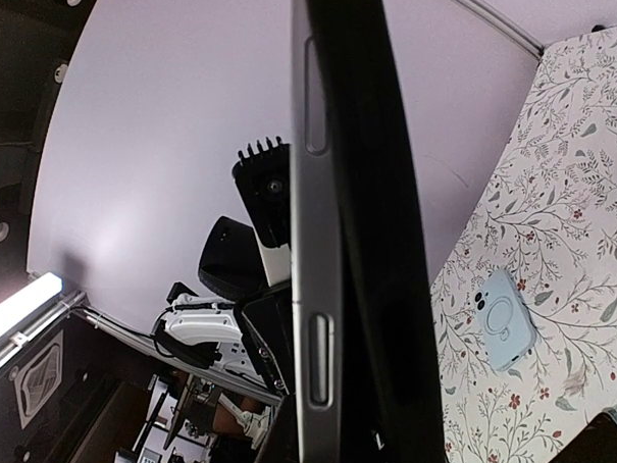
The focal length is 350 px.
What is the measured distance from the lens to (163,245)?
2.348 feet

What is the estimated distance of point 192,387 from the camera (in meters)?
0.932

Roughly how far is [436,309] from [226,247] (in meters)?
0.481

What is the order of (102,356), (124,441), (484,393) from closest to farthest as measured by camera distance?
(484,393) < (102,356) < (124,441)

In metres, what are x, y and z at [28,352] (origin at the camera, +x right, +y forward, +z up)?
(-0.592, 0.537, -0.254)

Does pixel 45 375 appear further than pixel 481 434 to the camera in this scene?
Yes

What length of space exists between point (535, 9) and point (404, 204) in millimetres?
728

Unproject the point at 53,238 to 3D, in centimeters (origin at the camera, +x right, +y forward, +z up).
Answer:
(-63.9, 71.1, -1.7)

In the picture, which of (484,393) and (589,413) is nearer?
(589,413)

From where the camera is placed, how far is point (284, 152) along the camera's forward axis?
163 millimetres

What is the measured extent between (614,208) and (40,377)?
4.536 meters

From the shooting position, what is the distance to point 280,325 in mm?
162

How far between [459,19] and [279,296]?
711mm

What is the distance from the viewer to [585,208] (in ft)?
1.134

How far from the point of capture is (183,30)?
59.0 centimetres

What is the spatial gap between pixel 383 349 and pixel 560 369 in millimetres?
385

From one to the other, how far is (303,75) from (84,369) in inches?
211.33

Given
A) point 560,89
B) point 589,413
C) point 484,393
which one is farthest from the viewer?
point 560,89

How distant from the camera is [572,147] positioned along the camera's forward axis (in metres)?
0.401

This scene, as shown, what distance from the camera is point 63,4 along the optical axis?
1546 millimetres

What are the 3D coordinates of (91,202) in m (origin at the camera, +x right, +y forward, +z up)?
(-0.495, 0.687, 0.066)

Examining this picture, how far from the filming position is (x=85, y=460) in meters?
3.101

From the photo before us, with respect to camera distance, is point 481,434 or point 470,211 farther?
point 470,211
